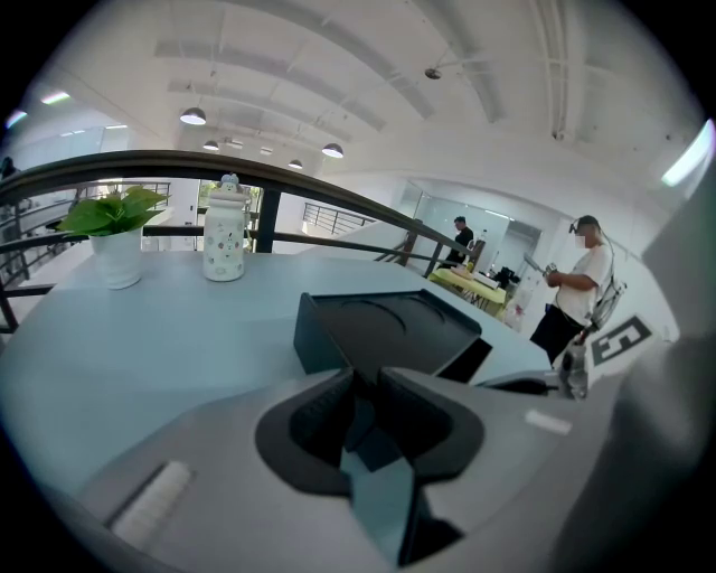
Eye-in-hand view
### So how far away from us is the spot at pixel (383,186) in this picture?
4083 mm

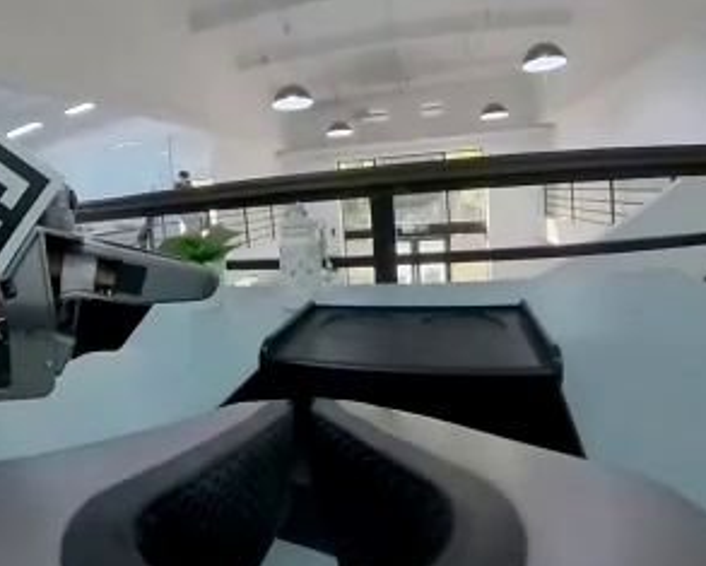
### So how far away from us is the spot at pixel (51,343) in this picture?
175 mm

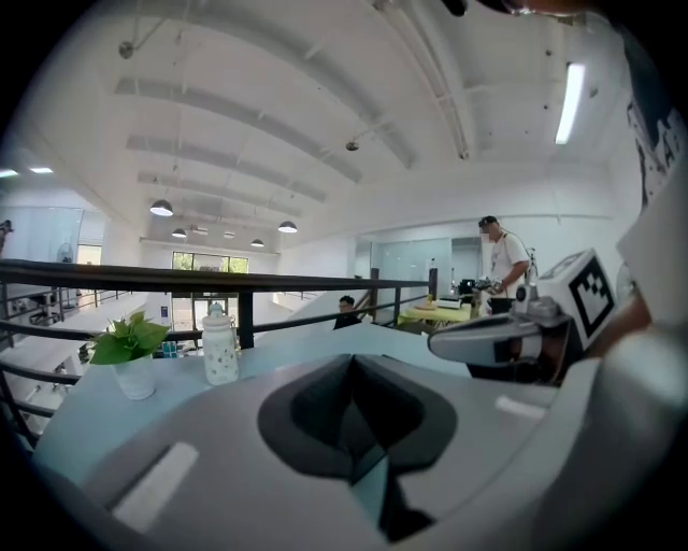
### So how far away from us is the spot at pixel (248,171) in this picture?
3335 mm

